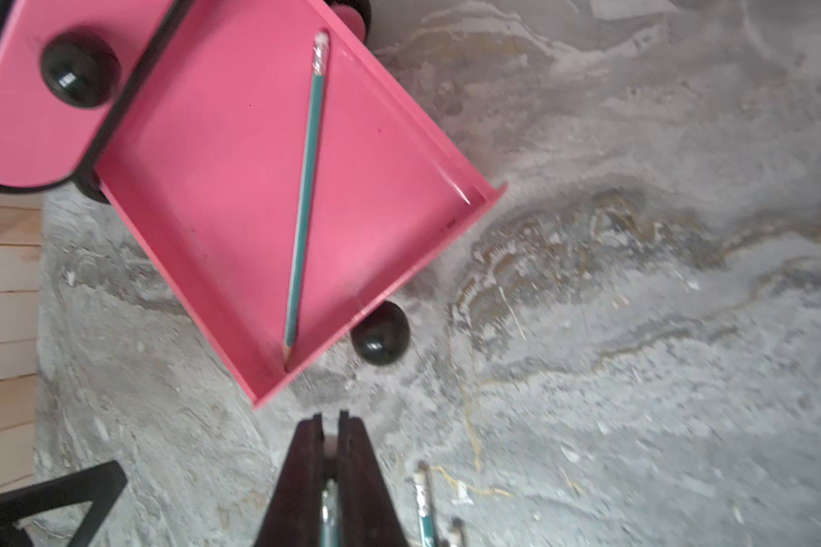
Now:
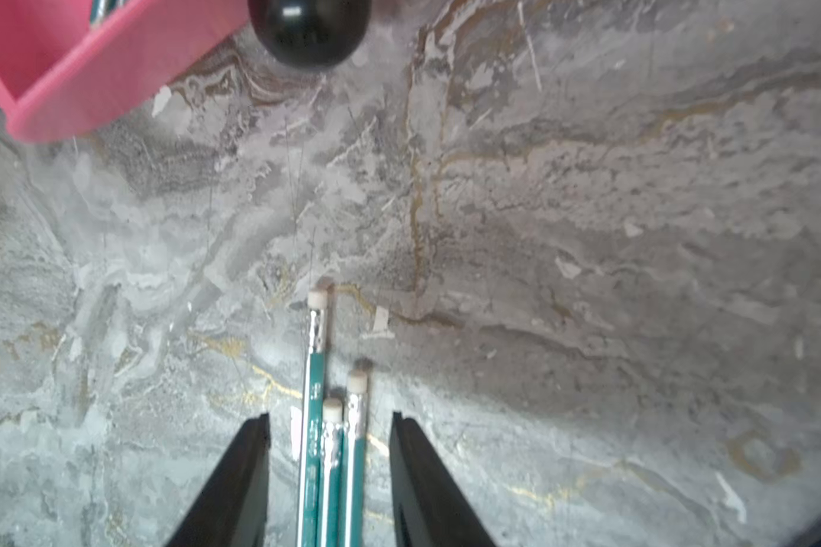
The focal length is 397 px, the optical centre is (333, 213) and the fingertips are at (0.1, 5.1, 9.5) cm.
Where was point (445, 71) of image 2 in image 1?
[467, 328]
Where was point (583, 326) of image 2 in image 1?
[590, 496]
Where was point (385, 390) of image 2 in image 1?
[476, 542]
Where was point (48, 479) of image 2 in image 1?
out of view
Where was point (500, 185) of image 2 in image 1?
[515, 399]
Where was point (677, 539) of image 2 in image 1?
out of view
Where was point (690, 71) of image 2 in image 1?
[610, 328]
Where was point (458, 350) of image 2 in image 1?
[515, 513]
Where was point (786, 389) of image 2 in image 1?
[739, 546]
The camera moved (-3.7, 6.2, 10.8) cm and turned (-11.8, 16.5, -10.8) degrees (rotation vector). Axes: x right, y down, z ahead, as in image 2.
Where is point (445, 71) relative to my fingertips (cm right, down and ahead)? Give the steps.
Same point in image 1: (467, 328)
Lens distortion: small, but non-square pixels can throw off triangulation
Estimated depth ≈ 13.0 cm
Right of the camera ≈ 3.7 cm
Down from the camera ≈ -4.4 cm
Offset = (right, down, depth) - fingertips = (3.7, -4.4, 13.0) - (0.1, 5.1, 9.5) = (3.6, -9.5, 3.5) cm
Between the fingers? no
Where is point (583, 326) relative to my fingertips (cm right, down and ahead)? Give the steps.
Same point in image 1: (590, 496)
Lens distortion: small
Corrected for the turn = (590, 496) rotated by (11.8, -16.5, 10.8) degrees = (395, 389)
Shift in x = 395 - 583 = -188 px
Pixels from centre = 395 - 333 = 62 px
Depth = (focal length * move right - pixels from centre * move ahead) / shift = (397 * (-3.7) - 62 * 10.8) / (-188) = (-1468.9 - 669.6) / (-188) = -2138.5 / (-188) = 11.4 cm
Right of the camera ≈ 7.2 cm
Down from the camera ≈ 3.0 cm
Offset = (right, down, depth) - fingertips = (7.2, 3.0, 11.4) - (0.1, 5.1, 9.5) = (7.1, -2.1, 1.9) cm
Between the fingers? no
